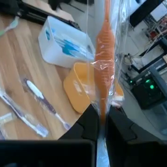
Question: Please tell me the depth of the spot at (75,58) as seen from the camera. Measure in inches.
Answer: It's roughly 19.6 inches from the lens.

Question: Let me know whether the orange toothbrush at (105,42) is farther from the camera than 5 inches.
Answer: No

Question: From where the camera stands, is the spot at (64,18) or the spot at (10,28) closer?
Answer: It's the spot at (10,28).

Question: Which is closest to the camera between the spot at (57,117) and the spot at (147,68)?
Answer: It looks like the spot at (57,117) is nearer.

